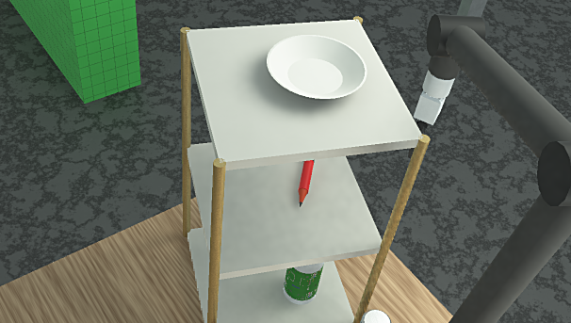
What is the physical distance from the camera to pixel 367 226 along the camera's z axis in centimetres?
109.6

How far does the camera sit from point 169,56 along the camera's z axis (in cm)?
289.7

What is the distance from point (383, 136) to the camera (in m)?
0.881

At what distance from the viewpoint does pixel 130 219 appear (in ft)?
7.440

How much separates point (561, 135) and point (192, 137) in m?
1.987

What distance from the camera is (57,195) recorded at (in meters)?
2.307

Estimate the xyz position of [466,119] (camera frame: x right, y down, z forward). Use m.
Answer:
(0.789, -0.185, 2.819)

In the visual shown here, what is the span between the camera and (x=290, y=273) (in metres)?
1.218

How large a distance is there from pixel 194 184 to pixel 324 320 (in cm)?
37.6

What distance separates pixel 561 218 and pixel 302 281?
60.0cm

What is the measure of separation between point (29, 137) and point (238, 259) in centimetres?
172.4

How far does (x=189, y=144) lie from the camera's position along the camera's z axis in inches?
46.16

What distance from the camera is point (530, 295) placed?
7.304 feet

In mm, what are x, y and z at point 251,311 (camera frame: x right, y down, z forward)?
(-65, 286, 1250)

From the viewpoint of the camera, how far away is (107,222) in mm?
2250

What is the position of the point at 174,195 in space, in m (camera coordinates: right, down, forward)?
(-0.400, 0.122, 2.362)
